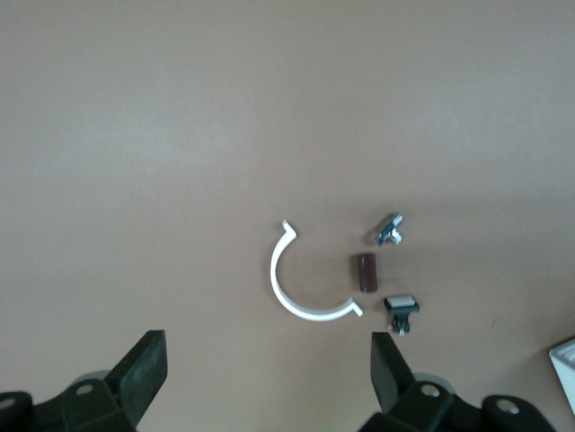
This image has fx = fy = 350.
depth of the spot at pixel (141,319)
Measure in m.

0.588 meters

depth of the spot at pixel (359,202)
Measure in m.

0.571 meters

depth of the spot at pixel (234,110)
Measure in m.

0.542 meters

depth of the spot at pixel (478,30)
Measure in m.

0.536 meters

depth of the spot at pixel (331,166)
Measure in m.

0.560 meters

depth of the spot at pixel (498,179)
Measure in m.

0.573 meters

